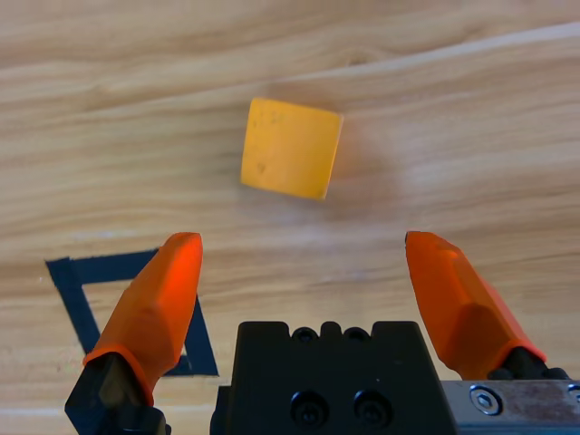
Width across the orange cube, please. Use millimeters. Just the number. 39
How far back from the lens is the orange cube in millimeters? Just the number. 154
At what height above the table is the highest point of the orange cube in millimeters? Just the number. 39
